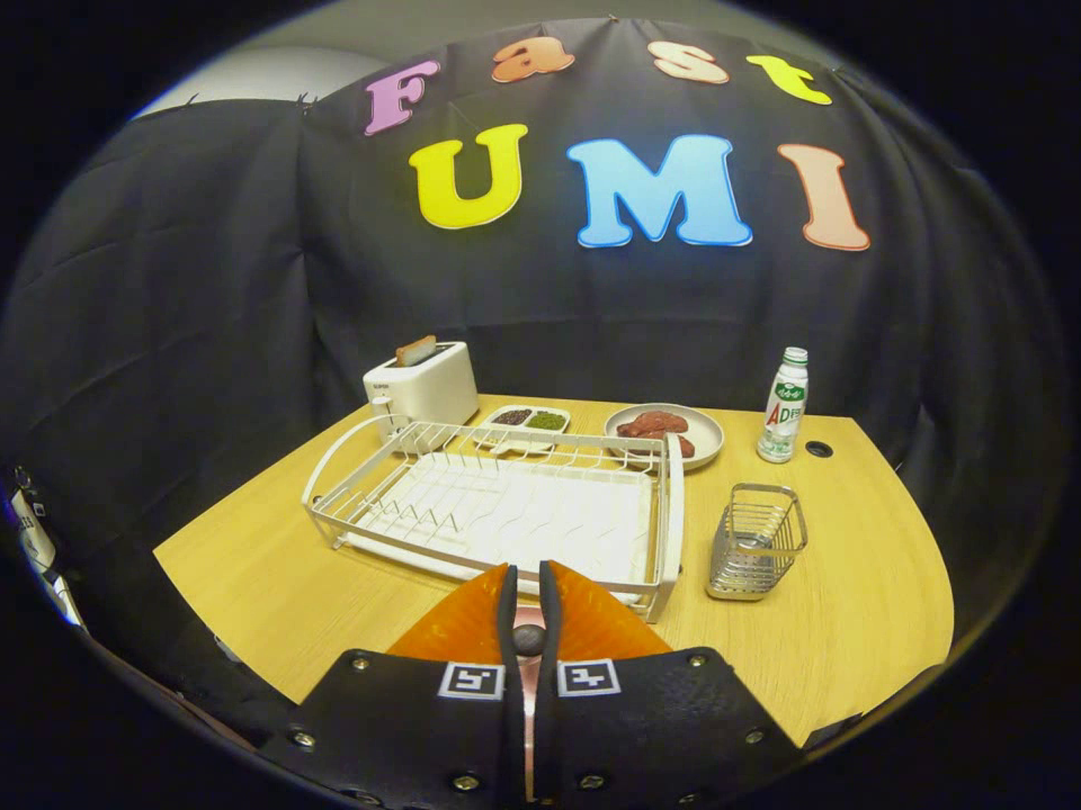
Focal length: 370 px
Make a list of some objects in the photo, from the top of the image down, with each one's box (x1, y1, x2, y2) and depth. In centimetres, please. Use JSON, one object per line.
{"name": "colorful foam letter", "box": [409, 124, 528, 230], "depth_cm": 70.5}
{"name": "colorful foam letter", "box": [566, 135, 752, 248], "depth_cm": 50.0}
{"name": "white toaster", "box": [363, 342, 480, 441], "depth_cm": 63.3}
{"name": "white green bottle", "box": [757, 346, 808, 464], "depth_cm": 44.2}
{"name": "white round plate", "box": [604, 403, 725, 471], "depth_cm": 58.3}
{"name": "raw red meat", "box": [617, 411, 688, 438], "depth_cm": 63.7}
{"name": "white dish rack", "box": [302, 416, 684, 623], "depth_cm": 48.1}
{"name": "metal wire basket", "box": [706, 483, 806, 601], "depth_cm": 32.6}

